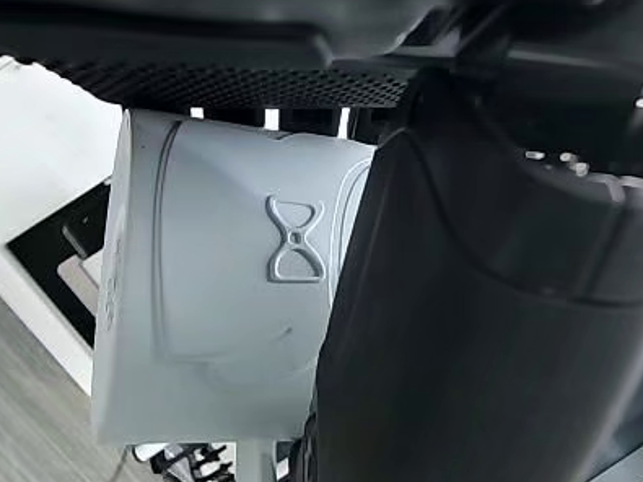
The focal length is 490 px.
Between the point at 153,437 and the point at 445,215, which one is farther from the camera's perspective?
the point at 153,437

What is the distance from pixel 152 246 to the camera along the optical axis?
9.6cm

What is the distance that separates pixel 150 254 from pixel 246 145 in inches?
1.19

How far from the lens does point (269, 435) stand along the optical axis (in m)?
0.107

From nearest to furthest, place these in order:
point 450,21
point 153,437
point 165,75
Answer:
point 450,21 → point 165,75 → point 153,437

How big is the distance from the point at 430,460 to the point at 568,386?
0.023 meters

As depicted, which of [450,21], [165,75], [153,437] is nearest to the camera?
[450,21]

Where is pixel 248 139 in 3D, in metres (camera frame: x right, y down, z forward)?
(-0.016, -0.022, 0.103)

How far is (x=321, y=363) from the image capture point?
9.1 cm

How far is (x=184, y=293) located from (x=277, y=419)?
3.2 centimetres

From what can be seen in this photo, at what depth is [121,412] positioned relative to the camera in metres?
0.101

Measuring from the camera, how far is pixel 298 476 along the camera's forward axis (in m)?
0.102

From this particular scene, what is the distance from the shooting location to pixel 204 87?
8.5 cm

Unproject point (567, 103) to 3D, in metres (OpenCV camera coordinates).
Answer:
(0.030, -0.017, 0.063)

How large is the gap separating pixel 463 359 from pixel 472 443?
13 mm

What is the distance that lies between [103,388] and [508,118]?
9.1cm

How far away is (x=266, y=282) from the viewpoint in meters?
0.103

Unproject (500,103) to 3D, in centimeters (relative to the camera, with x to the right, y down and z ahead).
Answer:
(2.2, -1.7, 6.2)

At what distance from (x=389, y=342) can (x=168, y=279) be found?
47mm

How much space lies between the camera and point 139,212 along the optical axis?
3.76 inches

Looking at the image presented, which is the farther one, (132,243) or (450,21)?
(132,243)

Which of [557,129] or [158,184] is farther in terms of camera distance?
[158,184]

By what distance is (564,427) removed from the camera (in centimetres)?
6.9
